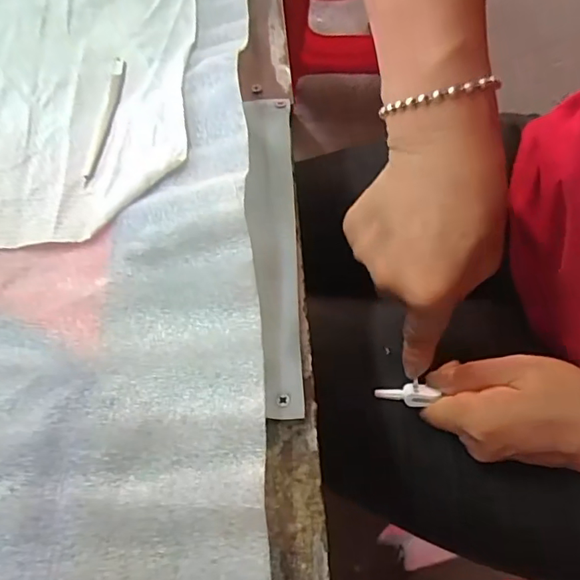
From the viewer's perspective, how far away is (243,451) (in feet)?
0.677

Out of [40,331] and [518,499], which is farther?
[518,499]

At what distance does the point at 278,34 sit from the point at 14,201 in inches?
8.41

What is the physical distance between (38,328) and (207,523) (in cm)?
12.5

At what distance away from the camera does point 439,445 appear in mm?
329

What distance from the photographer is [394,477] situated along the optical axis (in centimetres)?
33.7

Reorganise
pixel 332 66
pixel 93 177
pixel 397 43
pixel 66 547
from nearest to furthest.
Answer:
pixel 66 547, pixel 397 43, pixel 93 177, pixel 332 66

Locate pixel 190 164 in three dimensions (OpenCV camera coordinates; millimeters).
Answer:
(-54, -68, 277)

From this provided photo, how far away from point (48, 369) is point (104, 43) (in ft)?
0.786

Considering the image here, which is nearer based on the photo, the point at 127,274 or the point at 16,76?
the point at 127,274

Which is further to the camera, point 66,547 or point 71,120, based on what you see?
point 71,120

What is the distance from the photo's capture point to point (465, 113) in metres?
0.244

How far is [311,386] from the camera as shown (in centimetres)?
23.8

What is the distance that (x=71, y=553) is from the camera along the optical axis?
19.8 centimetres

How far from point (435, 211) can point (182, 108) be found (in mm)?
158

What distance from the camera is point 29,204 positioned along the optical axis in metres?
0.284

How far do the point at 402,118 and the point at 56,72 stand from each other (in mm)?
227

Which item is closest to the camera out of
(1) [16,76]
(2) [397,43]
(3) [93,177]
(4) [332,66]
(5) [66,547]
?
(5) [66,547]

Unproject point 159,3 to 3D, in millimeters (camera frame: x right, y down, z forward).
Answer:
(-96, -211, 375)

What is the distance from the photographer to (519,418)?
288 mm

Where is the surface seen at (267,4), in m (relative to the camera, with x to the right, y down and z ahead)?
(-0.017, -0.214, 0.383)

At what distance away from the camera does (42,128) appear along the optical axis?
311 mm

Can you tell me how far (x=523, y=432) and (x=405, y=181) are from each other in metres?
0.159
